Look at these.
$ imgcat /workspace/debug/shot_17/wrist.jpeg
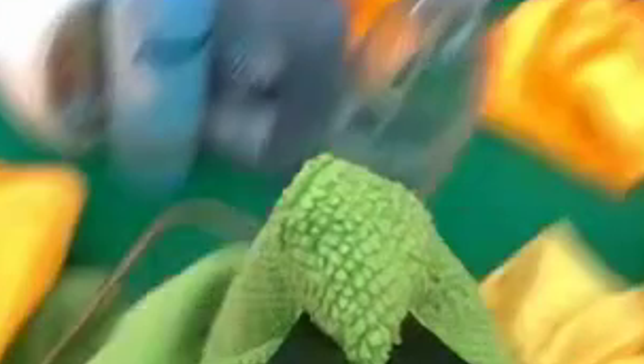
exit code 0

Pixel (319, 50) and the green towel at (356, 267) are 33.7 cm apart.
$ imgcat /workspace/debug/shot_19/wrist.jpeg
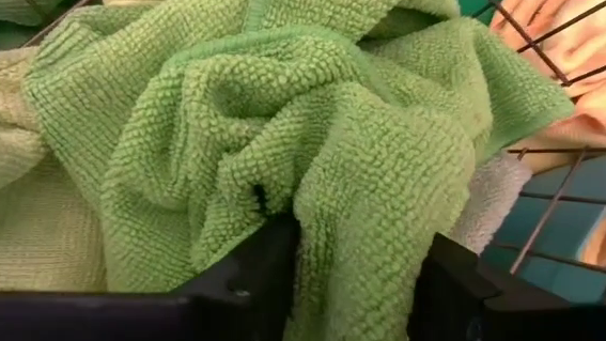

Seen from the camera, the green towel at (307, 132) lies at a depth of 9.1 cm.
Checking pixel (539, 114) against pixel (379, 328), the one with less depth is pixel (379, 328).
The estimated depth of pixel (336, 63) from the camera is 8.9 cm.
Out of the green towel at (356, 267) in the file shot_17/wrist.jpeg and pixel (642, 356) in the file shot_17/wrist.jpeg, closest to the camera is the green towel at (356, 267) in the file shot_17/wrist.jpeg.
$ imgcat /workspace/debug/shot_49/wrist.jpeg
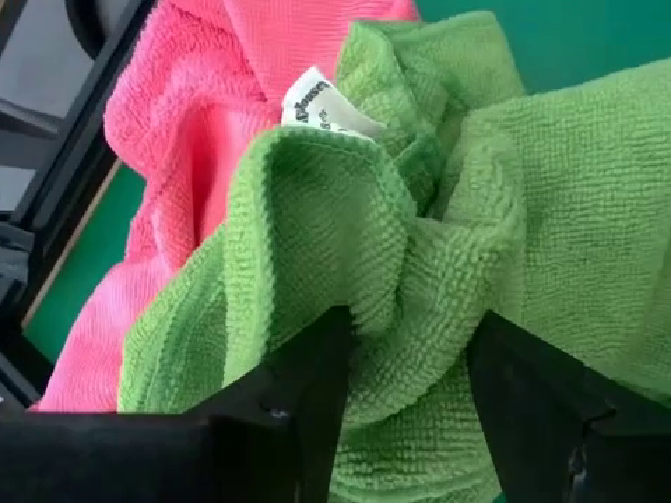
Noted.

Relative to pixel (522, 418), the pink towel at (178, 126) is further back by 10.0 cm.
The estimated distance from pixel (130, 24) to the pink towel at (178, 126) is 7.4 cm.
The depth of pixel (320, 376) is 7.2 cm.
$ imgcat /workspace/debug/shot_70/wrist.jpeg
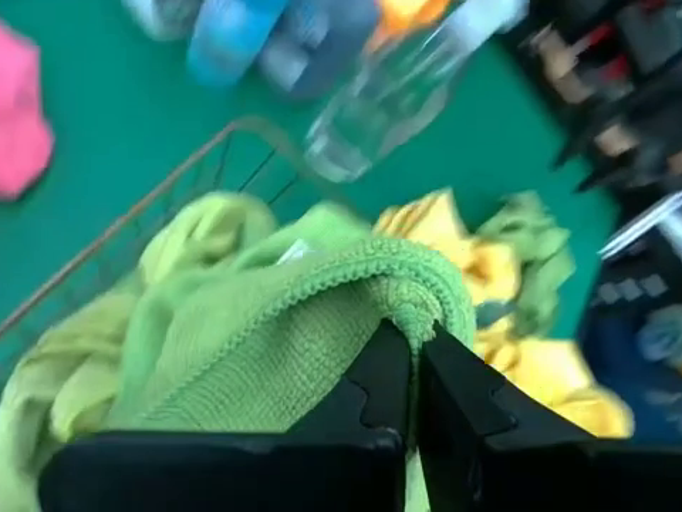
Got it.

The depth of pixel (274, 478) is 3.6 cm.
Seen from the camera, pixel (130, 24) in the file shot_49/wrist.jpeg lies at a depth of 21.0 cm.
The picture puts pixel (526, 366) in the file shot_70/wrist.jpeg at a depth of 43.0 cm.
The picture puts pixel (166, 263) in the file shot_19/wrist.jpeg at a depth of 11.0 cm.
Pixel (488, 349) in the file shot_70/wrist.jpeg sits 43.5 cm from the camera.
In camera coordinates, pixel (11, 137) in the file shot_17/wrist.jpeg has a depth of 47.1 cm.
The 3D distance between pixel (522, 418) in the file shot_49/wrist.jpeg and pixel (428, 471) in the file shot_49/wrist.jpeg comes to 3.4 cm.
